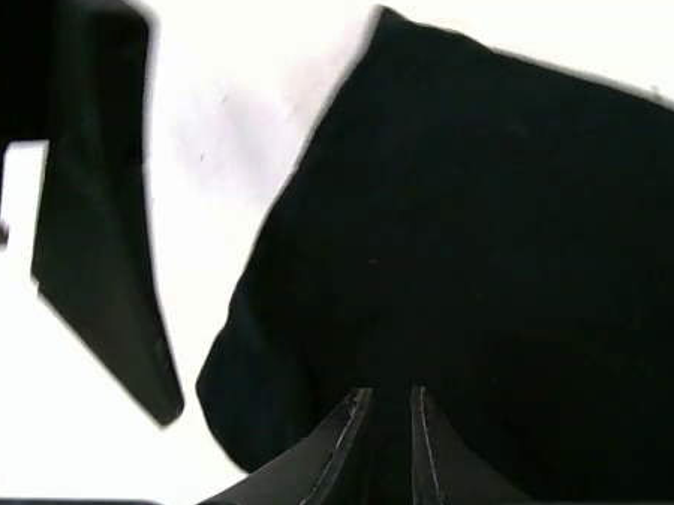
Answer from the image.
How far past the fingertips, in the pointing direction, is the black fabric at 641,306?
(1) 3 cm
(2) 7 cm
(3) 5 cm
=> (3) 5 cm
Whether the black fabric at 641,306 is to the gripper's right.
(1) Yes
(2) No
=> (1) Yes
